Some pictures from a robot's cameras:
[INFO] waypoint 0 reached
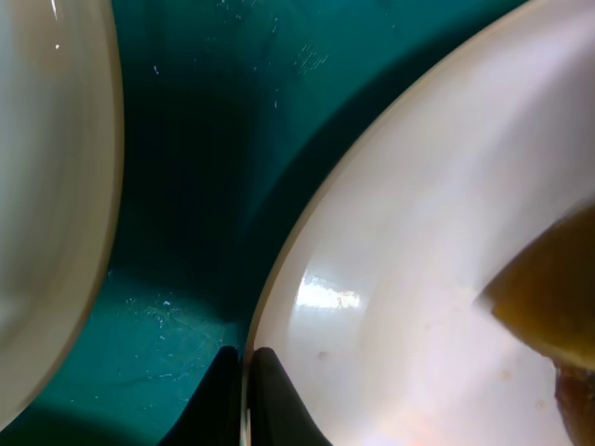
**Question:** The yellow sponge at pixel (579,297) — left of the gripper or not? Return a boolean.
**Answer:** False

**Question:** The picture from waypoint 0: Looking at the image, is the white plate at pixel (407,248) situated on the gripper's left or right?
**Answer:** right

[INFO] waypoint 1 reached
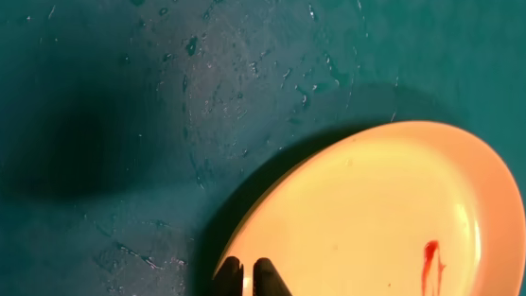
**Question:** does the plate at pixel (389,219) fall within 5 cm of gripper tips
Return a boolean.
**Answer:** False

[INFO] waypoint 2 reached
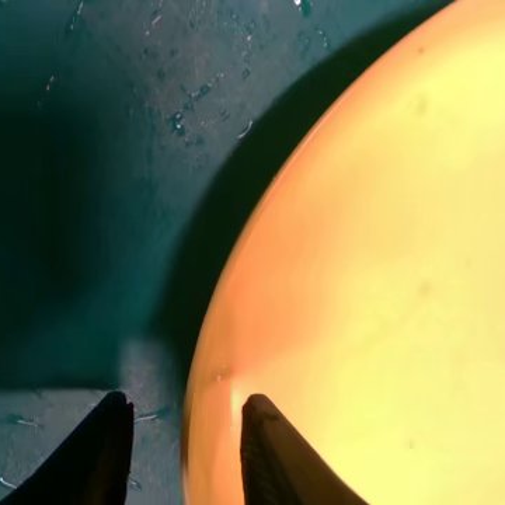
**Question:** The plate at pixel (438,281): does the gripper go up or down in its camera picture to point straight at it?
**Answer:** up

